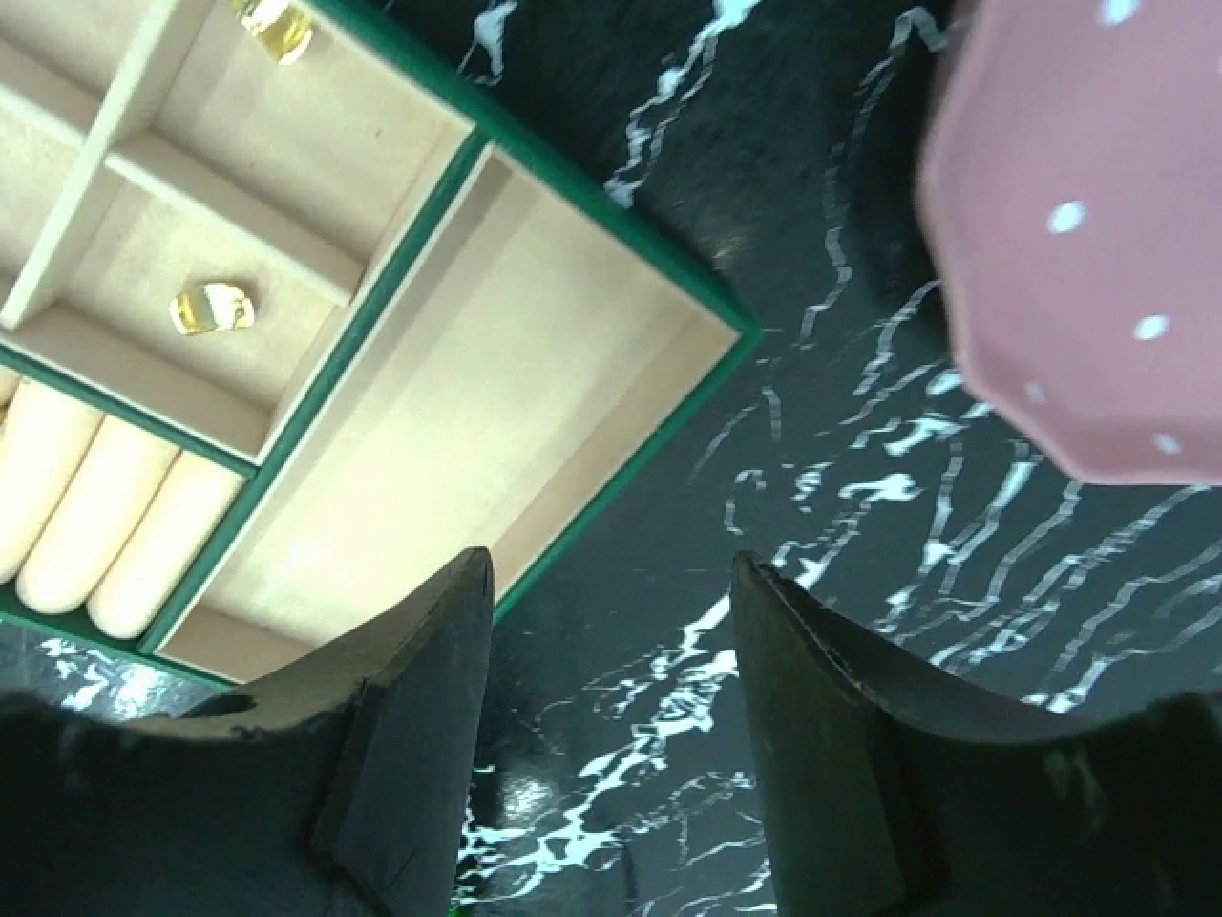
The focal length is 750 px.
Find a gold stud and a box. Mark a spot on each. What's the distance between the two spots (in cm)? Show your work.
Gold stud: at (205, 306), depth: about 15.1 cm
Box: at (472, 348), depth: about 17.1 cm
Difference across the image: about 5.1 cm
Depth difference = 17.1 - 15.1 = 2.0 cm
Distance = sqrt(difference across the image^2 + depth difference^2) = sqrt(5.1^2 + 2.0^2) = 5.5 cm
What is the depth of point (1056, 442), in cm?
18.5
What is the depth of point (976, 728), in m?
0.06
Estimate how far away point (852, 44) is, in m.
0.15
